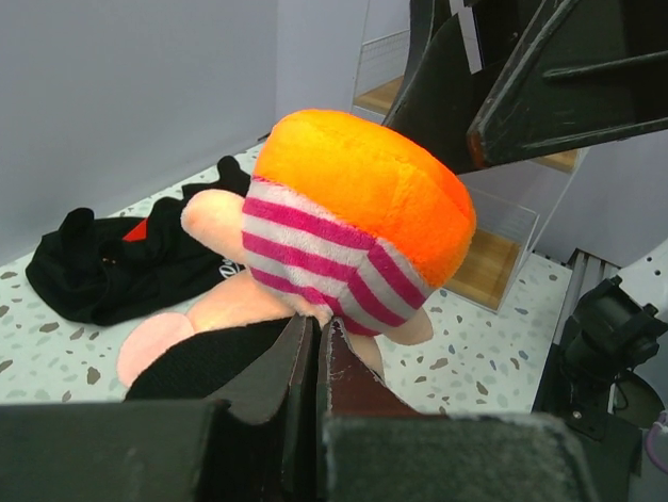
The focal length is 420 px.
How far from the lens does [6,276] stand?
0.580 meters

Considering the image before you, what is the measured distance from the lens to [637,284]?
0.451 metres

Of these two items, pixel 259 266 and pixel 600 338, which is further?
pixel 600 338

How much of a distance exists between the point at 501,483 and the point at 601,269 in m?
0.861

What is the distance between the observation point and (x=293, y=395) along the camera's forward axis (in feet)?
0.253

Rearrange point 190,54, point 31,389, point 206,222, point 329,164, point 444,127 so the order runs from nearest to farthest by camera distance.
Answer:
point 329,164
point 206,222
point 444,127
point 31,389
point 190,54

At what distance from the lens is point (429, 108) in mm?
198

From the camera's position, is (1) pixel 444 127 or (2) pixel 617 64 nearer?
(2) pixel 617 64

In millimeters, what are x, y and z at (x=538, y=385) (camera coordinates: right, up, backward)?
(271, -178, -539)

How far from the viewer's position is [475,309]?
0.634 metres

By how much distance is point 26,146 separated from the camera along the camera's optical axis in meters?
0.580

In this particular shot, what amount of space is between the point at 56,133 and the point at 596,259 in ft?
3.048

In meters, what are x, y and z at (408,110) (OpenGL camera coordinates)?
(0.035, 0.066, -0.194)

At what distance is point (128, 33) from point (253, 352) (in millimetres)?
681

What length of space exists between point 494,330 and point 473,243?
191mm

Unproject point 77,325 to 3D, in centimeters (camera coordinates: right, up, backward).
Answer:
(-32.9, -9.6, -53.2)

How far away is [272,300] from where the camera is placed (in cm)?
14.6

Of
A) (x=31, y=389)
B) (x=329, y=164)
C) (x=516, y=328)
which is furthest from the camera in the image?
(x=516, y=328)

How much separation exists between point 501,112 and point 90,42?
0.665 meters

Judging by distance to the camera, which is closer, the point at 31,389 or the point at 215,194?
the point at 215,194

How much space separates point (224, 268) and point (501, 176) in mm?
513

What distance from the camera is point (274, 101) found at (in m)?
0.992

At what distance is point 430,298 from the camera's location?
642mm
